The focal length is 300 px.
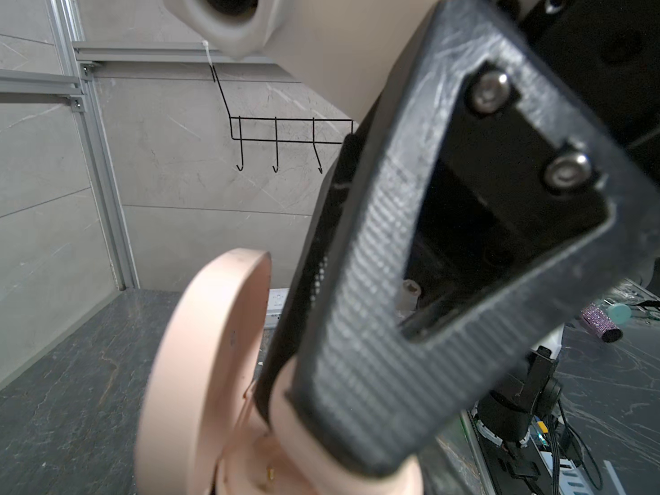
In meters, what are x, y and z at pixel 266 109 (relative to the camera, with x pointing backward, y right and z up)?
(-0.611, -0.131, 0.265)

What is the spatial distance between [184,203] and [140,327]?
270 mm

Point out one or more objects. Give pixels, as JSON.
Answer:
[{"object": "peach charging case", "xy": [238, 479]}, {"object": "gold contact", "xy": [269, 474]}]

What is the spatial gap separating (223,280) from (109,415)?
52.2 centimetres

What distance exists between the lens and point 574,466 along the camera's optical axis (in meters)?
0.402

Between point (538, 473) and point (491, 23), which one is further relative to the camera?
point (538, 473)

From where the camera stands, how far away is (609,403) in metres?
0.495

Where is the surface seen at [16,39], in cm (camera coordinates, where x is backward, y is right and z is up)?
(-48.1, -52.3, 32.3)

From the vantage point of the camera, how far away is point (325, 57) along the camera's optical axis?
0.090 m

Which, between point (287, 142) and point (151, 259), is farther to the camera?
point (151, 259)

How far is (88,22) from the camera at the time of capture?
566mm

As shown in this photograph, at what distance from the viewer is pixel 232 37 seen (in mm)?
93

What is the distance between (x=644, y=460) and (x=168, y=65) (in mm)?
973

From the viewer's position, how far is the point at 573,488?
37.9cm

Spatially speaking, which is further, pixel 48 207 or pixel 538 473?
pixel 48 207

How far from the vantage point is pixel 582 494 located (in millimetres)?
375

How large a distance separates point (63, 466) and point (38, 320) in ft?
1.001

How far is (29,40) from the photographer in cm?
50.2
